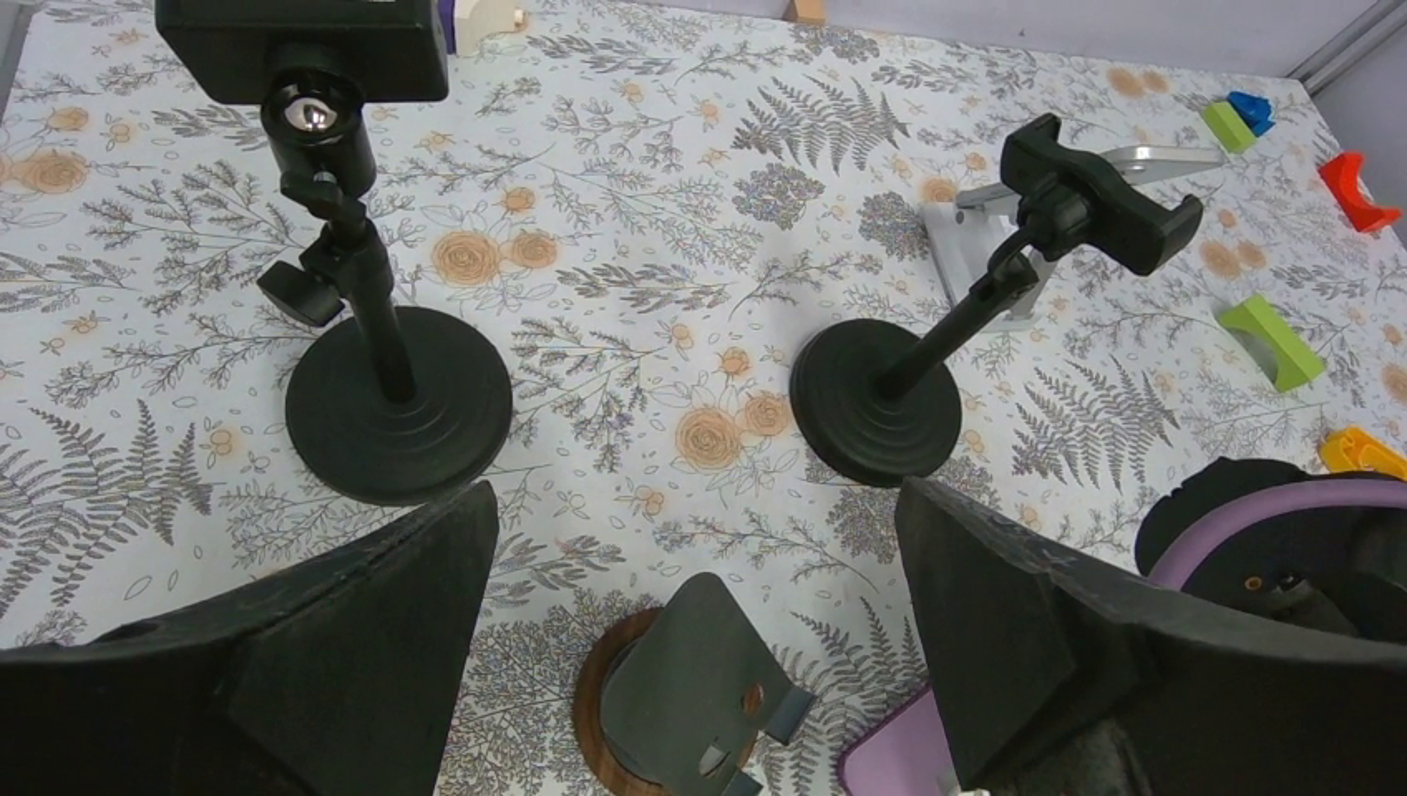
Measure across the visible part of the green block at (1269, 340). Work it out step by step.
Actual span: about 7.4 cm
Opposite edges: (1239, 306), (1306, 382)
Span in the image = sqrt((1306 - 1239)^2 + (382 - 306)^2) = 101 px
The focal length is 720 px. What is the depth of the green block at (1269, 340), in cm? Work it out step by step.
Distance = focal length * actual span / span in the image = 720 * 7.4 / 101 = 52.8 cm
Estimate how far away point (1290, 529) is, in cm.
19.8
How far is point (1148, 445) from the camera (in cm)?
50.1
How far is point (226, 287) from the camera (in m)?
0.388
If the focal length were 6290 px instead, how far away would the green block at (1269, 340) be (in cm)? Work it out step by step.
Distance = focal length * actual span / span in the image = 6290 * 7.4 / 101 = 460.9 cm
